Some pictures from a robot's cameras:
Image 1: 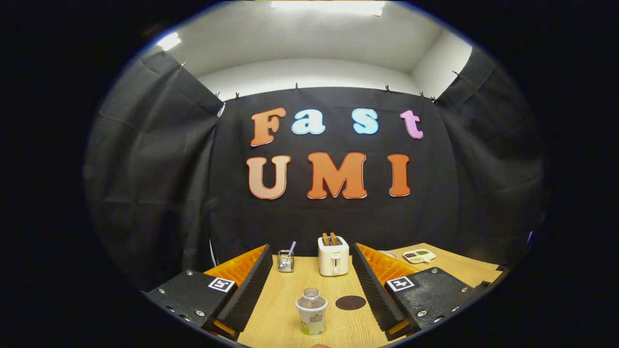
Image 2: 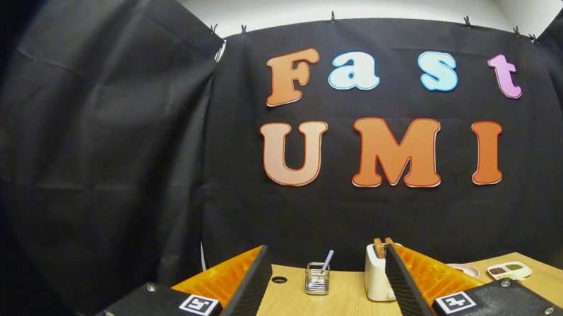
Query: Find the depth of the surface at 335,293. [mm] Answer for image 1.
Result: Around 401 millimeters
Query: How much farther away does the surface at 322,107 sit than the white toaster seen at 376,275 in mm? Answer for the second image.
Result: Around 459 millimeters
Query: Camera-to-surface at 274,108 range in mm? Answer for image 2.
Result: Around 1036 millimeters
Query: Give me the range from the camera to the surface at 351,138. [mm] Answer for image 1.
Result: Around 956 millimeters
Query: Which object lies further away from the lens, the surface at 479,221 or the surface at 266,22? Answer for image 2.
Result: The surface at 266,22
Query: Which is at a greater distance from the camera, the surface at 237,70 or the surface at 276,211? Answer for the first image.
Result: The surface at 237,70
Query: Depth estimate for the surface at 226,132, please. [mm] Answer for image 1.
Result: Around 1014 millimeters
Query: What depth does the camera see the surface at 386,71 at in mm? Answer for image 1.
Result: Around 1398 millimeters
